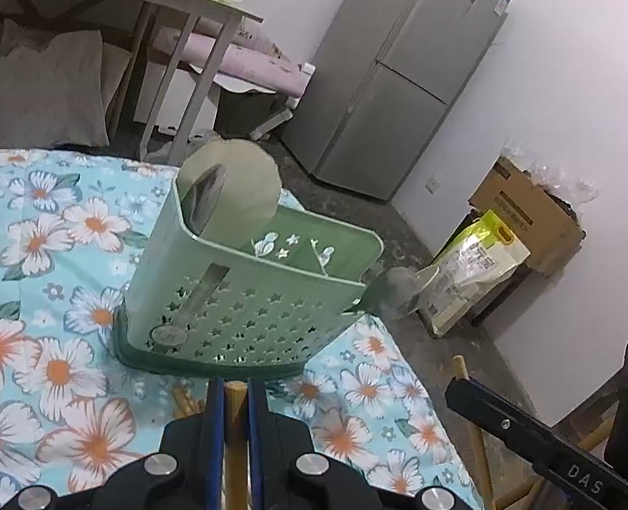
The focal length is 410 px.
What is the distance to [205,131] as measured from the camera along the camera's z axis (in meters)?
1.50

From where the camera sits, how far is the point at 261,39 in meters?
1.97

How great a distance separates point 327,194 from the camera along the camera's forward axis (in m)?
2.15

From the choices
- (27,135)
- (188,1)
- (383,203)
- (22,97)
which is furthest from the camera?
(383,203)

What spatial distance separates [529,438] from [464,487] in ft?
0.83

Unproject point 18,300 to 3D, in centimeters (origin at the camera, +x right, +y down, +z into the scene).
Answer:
(-22.3, 3.2, 24.7)

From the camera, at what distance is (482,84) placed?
2094 mm

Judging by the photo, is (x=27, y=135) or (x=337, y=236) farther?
(x=27, y=135)

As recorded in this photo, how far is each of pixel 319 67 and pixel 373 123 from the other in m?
0.49

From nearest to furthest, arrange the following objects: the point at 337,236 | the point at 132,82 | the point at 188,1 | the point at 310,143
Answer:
the point at 337,236, the point at 188,1, the point at 132,82, the point at 310,143

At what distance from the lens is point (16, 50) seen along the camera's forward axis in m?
0.89

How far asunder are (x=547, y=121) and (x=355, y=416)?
6.684ft

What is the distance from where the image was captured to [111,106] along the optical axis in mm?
1383

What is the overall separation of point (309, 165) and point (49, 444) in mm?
2091

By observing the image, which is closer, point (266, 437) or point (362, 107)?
point (266, 437)

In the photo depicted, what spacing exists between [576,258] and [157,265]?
1.94 metres

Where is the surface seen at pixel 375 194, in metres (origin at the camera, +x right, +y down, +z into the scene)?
(0.376, -0.368, 2.426)

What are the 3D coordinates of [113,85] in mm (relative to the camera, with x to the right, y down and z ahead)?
(-719, -660, 1296)

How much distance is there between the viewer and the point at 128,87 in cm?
149.8

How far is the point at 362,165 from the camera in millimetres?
2228

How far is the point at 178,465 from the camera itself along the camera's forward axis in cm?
7.1

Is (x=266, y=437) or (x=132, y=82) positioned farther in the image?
(x=132, y=82)

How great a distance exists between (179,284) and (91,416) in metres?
0.11
